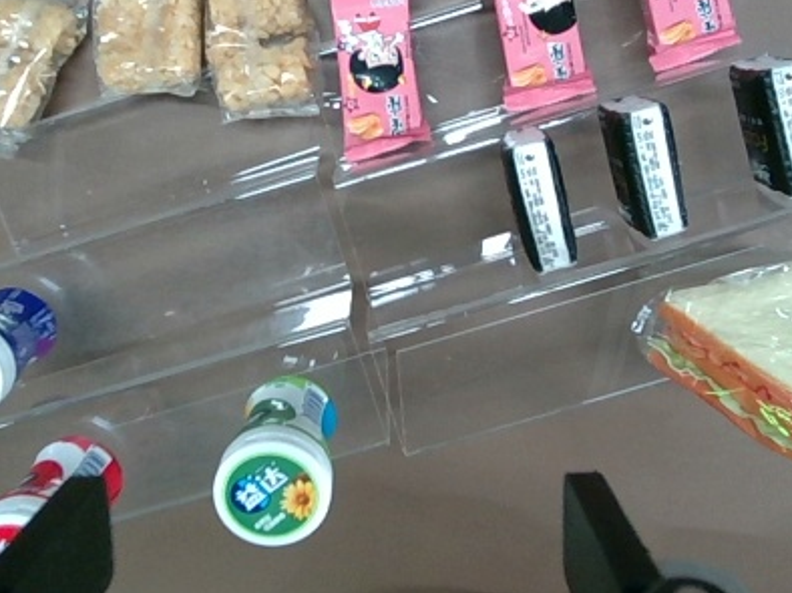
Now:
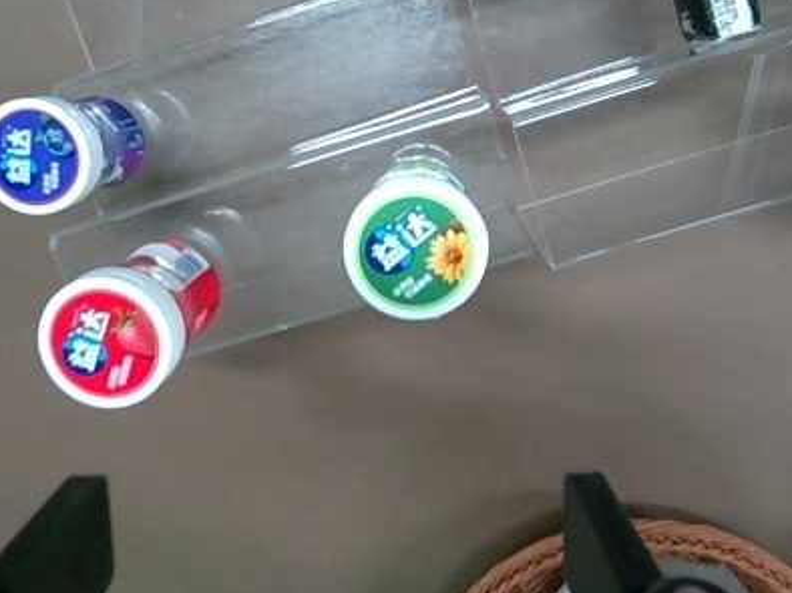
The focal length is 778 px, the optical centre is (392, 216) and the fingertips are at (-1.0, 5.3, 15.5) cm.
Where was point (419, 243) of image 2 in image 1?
[274, 489]
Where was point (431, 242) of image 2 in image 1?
[283, 489]
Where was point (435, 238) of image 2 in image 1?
[287, 486]
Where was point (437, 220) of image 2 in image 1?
[288, 472]
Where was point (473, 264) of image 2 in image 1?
[318, 504]
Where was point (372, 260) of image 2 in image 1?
[237, 502]
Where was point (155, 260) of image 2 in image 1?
[61, 469]
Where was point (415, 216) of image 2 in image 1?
[270, 469]
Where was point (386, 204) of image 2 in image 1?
[247, 460]
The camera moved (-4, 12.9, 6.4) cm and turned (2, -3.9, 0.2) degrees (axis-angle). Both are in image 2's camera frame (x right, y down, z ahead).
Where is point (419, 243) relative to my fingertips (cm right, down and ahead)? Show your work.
Same point in image 1: (274, 489)
Lens distortion: small
Without the rotation = (274, 489) rotated by (-2, 3.9, -0.2) degrees = (328, 518)
Shift in y = 518 - 243 = 275 px
Pixels from centre = 518 - 216 = 302 px
Depth = (focal length · move down - pixels from centre · move ahead) / shift = (778 · 12.9 - 302 · 6.4) / 275 = (10036.2 - 1932.8) / 275 = 8103.4 / 275 = 29.5 cm
Right of the camera = (x - centre x) · depth / focal length = (419 - 392) · 29.5 / 778 = 1.0 cm
Down from the camera = (y - centre y) · depth / focal length = (243 - 216) · 29.5 / 778 = 1.0 cm
Offset = (right, down, depth) - fingertips = (1.0, 1.0, 29.5) - (-1.0, 5.3, 15.5) = (2.0, -4.3, 14.0) cm
Between the fingers? no
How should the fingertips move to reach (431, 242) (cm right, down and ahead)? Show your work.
Same point in image 1: (283, 489)
Lens distortion: small
Without the rotation = (283, 489) rotated by (-2, 3.9, -0.2) degrees = (337, 518)
Shift in y = 518 - 242 = 276 px
Pixels from centre = 518 - 216 = 302 px
Depth = (focal length · move down - pixels from centre · move ahead) / shift = (778 · 12.9 - 302 · 6.4) / 276 = (10036.2 - 1932.8) / 276 = 8103.4 / 276 = 29.4 cm
Right of the camera = (x - centre x) · depth / focal length = (431 - 392) · 29.4 / 778 = 1.5 cm
Down from the camera = (y - centre y) · depth / focal length = (242 - 216) · 29.4 / 778 = 1.0 cm
Offset = (right, down, depth) - fingertips = (1.5, 1.0, 29.4) - (-1.0, 5.3, 15.5) = (2.5, -4.3, 13.9) cm
Between the fingers? no
